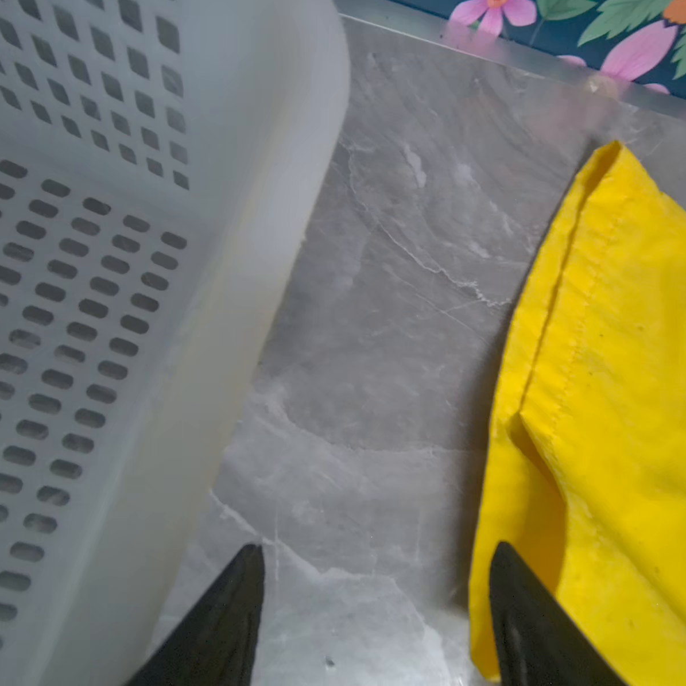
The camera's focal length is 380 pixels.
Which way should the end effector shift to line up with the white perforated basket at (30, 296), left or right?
left
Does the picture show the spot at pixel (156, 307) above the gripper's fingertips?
yes
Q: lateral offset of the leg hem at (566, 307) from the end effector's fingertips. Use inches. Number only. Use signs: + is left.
-4.5
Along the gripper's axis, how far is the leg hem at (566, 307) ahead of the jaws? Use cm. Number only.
15.5
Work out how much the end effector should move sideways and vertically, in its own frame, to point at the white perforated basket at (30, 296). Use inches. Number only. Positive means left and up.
(5.4, 1.4)
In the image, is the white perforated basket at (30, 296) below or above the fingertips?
above
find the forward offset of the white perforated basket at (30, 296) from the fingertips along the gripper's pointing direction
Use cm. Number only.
8.3
